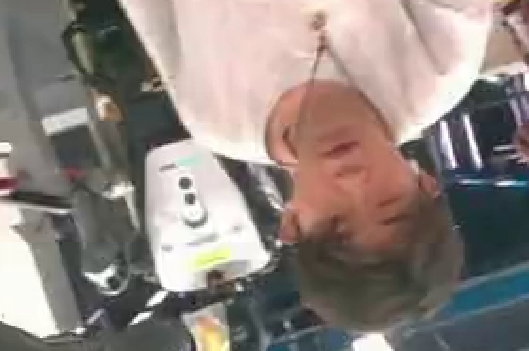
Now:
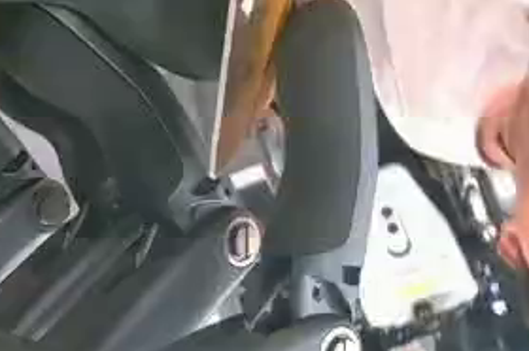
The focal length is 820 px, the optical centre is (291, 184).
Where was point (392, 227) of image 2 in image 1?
[189, 198]
